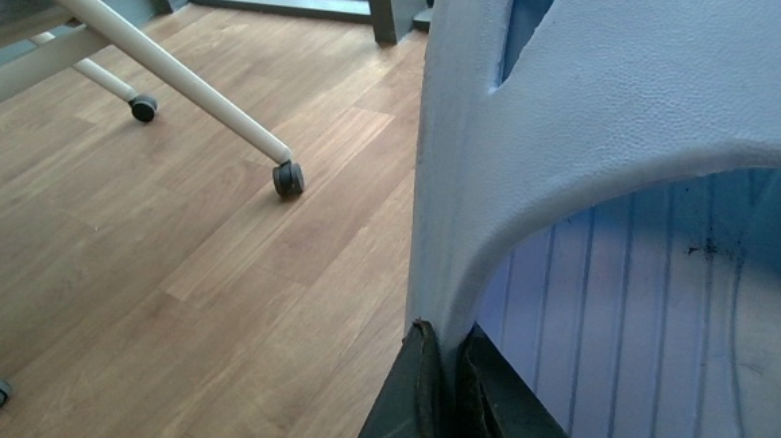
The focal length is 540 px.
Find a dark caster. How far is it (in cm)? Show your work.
Location: (289, 177)
Edge pixels: (285, 162), (292, 195)
Size in pixels = √((292 − 285)² + (195 − 162)²) = 34 px
Actual size ≈ 5.8 cm
Depth = focal length × actual size ÷ size in pixels = 540 × 5.8 ÷ 34 = 92.1 cm
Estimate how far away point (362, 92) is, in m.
1.18
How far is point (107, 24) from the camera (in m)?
0.61
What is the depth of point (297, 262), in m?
0.82
